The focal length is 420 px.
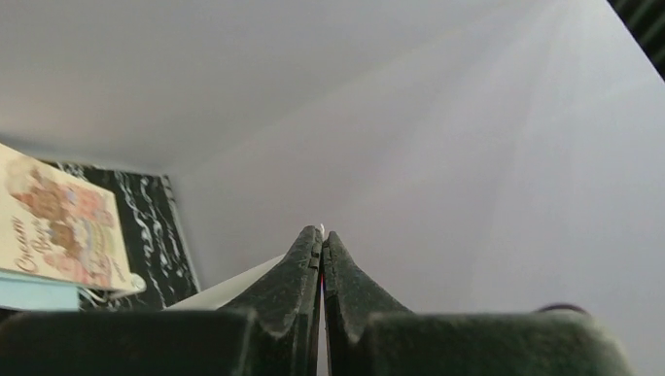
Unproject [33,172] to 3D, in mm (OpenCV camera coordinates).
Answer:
(-459, -24, 632)

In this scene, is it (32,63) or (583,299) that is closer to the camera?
(32,63)

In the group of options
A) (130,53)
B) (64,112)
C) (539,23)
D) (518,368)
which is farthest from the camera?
(539,23)

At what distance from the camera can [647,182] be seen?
70.9cm

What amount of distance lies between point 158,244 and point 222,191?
0.185 m

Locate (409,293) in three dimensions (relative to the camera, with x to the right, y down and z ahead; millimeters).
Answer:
(151, 207, 825)

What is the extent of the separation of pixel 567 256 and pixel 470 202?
18.8 centimetres

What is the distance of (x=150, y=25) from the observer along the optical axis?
533 millimetres

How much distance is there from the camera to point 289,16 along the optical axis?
24.75 inches

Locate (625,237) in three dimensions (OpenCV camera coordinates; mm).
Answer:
(498, 84, 714)

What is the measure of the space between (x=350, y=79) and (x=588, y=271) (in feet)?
1.879

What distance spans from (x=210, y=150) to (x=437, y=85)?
51.3 centimetres

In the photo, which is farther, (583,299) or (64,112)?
(583,299)

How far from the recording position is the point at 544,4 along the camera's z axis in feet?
2.579

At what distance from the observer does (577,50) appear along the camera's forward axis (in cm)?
76.4

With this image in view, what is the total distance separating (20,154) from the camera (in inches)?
24.61

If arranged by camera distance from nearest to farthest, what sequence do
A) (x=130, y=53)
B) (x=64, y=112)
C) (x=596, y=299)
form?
(x=130, y=53), (x=64, y=112), (x=596, y=299)

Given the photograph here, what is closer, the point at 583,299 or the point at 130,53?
the point at 130,53

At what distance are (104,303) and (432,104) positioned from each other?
0.689 metres

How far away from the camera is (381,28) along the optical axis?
30.15 inches

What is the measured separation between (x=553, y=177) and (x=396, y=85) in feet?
1.136

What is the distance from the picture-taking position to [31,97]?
565 millimetres

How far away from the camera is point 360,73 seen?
2.877 ft
